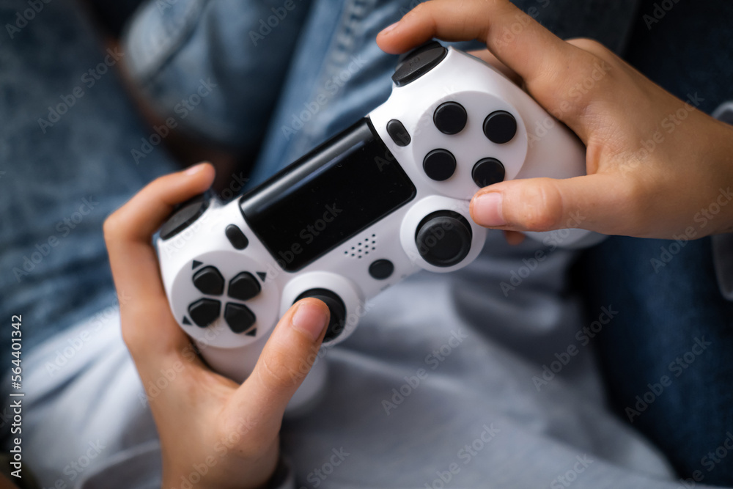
### Say the depth of the controller shoulder button at pixel [418, 63]. (in millimetres)
218

### Depth to the white game controller, please. (in millimetres)
227

### Quick one: depth of the black joystick cap at pixel [443, 238], in millimetres?
219

